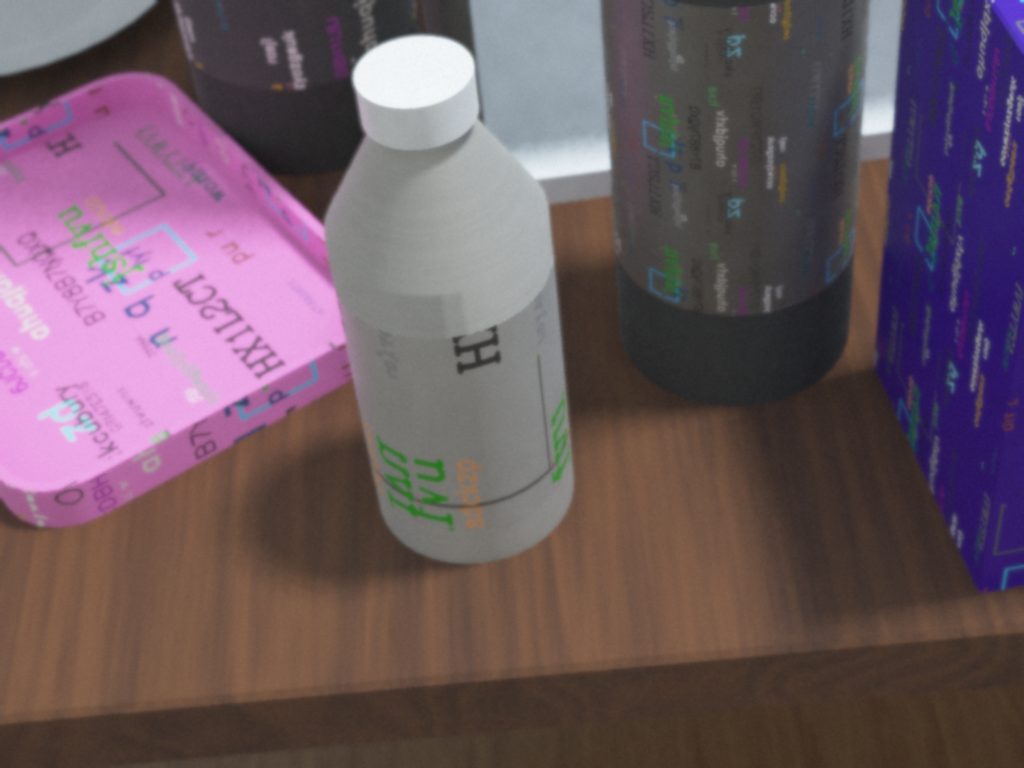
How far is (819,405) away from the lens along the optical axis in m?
0.576

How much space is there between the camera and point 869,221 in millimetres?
636

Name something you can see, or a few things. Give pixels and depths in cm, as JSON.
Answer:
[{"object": "bottle", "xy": [450, 313], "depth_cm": 47.0}]

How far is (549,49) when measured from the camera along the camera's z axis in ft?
2.310

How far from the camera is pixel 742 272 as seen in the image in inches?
21.17

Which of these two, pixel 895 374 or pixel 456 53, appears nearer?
pixel 456 53

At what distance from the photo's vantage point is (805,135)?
507mm

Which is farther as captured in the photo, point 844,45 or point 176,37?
point 176,37

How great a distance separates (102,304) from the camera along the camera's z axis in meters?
0.635

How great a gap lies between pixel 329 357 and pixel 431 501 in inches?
3.38

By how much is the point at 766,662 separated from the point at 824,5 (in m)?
0.183

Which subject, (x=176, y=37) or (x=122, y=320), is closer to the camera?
(x=122, y=320)

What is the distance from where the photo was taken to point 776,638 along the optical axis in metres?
0.514

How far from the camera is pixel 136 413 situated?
0.595 metres

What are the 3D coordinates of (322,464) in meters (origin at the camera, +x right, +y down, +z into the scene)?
(-0.060, 0.026, 0.576)

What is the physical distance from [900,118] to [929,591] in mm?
135

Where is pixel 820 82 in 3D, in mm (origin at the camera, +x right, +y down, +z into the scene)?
(84, -83, 497)

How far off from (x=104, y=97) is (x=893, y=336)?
331 mm
